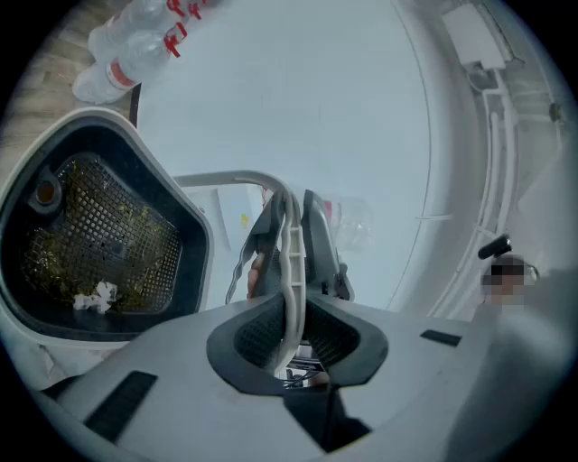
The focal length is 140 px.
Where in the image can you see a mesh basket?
(98,235)

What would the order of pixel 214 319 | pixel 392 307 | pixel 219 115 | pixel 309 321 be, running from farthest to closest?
1. pixel 392 307
2. pixel 219 115
3. pixel 309 321
4. pixel 214 319

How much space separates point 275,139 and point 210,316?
696mm

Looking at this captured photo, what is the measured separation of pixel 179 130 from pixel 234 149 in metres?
0.350

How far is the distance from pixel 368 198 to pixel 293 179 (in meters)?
0.442

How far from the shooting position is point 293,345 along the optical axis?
9.2 cm

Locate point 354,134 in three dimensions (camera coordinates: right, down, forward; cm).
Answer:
(34.4, -50.3, 59.3)

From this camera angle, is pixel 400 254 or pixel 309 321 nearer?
pixel 309 321

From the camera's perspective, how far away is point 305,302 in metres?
0.097

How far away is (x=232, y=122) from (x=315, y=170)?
473 millimetres

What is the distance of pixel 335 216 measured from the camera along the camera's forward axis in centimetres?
65.8

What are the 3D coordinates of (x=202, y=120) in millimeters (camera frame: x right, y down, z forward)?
(-431, -549, 503)

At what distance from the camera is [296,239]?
115 mm

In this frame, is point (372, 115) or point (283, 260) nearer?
point (283, 260)

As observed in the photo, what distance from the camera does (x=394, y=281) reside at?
922mm

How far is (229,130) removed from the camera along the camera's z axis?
1.758ft

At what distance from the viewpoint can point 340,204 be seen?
671 mm

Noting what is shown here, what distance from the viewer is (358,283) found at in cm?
86.9
